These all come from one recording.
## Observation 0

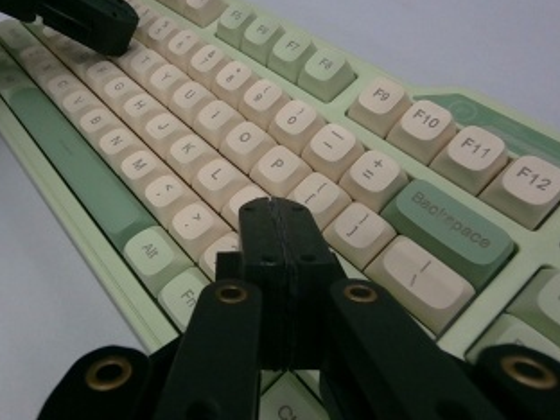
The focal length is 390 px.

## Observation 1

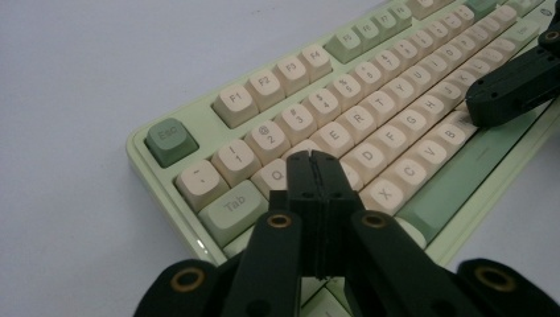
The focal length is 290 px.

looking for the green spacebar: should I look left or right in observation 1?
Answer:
right
